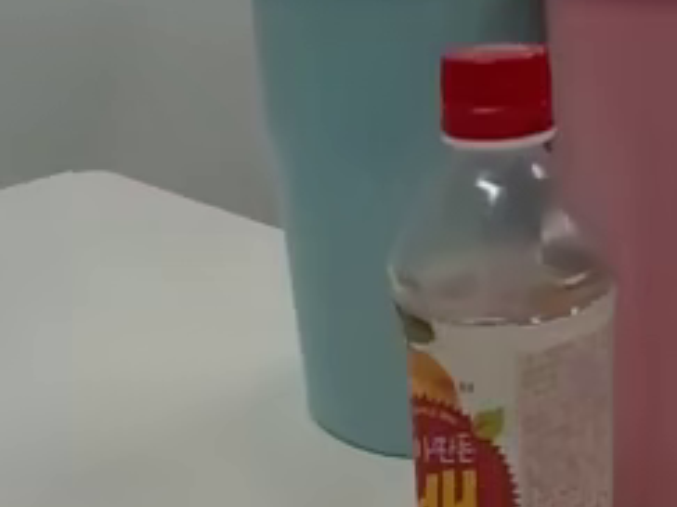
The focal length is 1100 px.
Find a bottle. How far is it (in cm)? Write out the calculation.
Pixel: (500, 394)
Opposite edges: (408, 392), (610, 377)
Apparent size = √((610 − 408)² + (392 − 377)²) = 203 px
Real size ≈ 5.9 cm
Depth = focal length × real size / apparent size = 1100 × 5.9 / 203 = 32.0 cm
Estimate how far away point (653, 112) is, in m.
0.344
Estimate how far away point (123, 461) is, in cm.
52.9
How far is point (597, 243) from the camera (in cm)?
31.6
